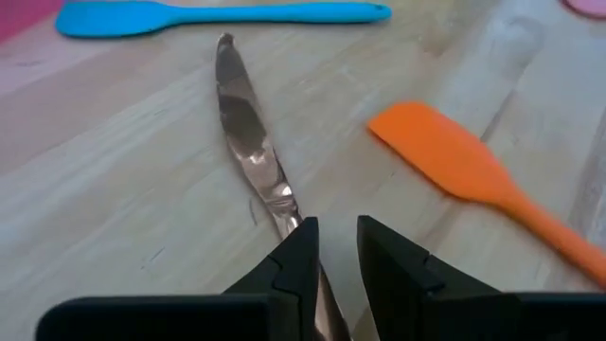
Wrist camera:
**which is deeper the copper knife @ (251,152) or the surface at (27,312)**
the copper knife @ (251,152)

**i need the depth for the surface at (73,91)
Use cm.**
14.7 centimeters

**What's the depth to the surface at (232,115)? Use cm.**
14.4 centimeters

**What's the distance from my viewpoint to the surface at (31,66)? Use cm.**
15.4 centimeters

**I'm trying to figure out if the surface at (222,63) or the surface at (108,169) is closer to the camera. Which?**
the surface at (108,169)

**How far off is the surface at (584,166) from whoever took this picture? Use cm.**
14.7 centimeters

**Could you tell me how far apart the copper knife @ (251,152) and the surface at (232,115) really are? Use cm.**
2.4 centimeters

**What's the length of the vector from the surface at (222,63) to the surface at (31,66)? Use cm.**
9.5 centimeters

